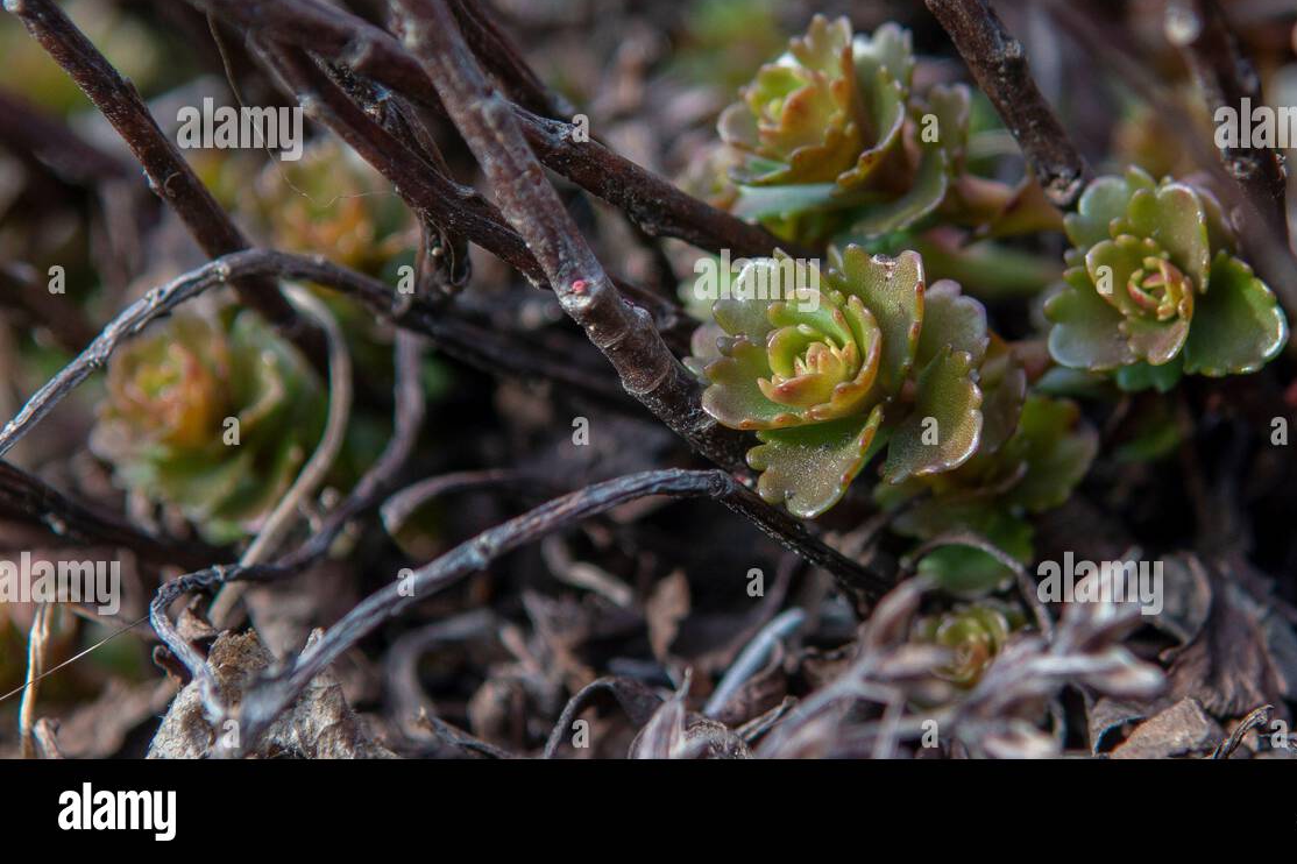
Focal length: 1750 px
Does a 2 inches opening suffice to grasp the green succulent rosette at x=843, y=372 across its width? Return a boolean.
True
